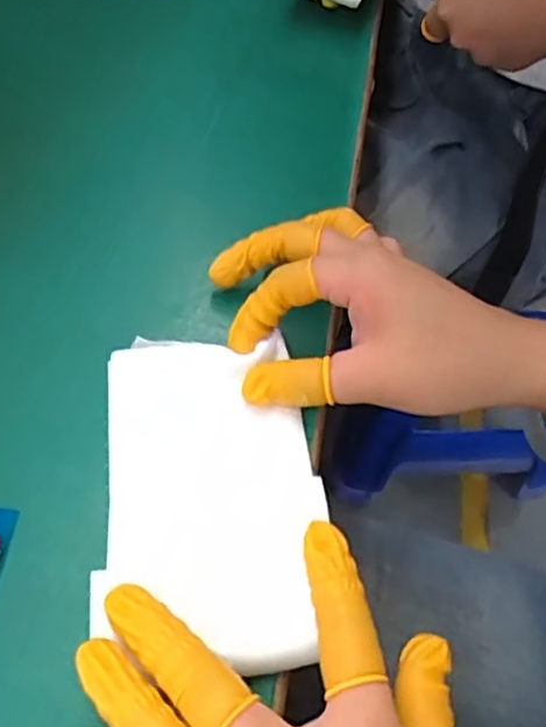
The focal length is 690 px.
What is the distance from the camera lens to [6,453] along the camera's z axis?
0.983ft

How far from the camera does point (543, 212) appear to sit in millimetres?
607

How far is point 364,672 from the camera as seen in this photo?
0.23 meters

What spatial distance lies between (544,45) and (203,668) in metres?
0.39

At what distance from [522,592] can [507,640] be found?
38 mm

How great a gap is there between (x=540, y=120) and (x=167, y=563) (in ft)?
1.69

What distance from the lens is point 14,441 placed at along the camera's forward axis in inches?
11.93

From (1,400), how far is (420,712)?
0.21 meters

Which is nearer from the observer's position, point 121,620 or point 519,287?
point 121,620

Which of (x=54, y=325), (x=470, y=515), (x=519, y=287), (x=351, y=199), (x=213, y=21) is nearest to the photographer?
(x=54, y=325)

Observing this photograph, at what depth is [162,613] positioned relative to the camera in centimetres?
24.1

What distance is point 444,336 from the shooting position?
285mm

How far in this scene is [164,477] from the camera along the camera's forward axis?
0.29 metres

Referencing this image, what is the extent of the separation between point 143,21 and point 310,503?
0.38 m

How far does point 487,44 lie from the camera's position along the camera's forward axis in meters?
0.43

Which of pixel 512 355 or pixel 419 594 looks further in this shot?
pixel 419 594

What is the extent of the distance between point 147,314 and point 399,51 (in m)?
0.46

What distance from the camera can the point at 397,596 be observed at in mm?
436

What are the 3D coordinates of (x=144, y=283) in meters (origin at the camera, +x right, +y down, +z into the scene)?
(-0.066, -0.041, 0.349)

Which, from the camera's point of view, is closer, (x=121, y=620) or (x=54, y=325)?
(x=121, y=620)

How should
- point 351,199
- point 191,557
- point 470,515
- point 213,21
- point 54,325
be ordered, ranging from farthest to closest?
point 470,515, point 213,21, point 351,199, point 54,325, point 191,557

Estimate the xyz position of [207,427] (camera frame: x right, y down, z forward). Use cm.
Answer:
(-2.9, 2.8, 30.4)

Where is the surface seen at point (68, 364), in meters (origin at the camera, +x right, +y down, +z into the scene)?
(-0.096, 0.000, 0.322)
